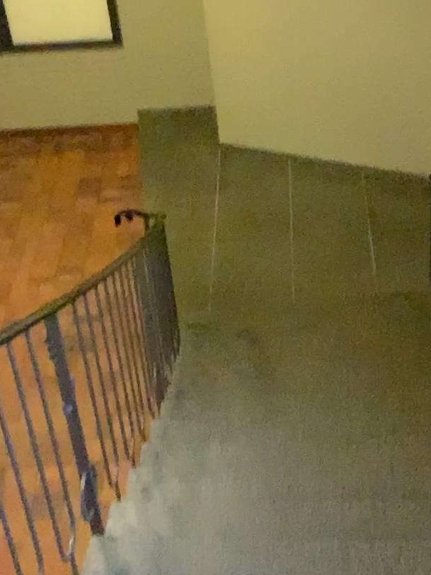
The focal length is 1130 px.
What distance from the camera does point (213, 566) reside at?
3.30 m

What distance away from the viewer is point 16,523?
9.32 feet

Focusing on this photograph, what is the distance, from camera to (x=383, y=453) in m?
4.29

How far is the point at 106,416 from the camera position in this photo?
13.3ft

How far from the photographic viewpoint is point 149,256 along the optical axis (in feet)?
16.3
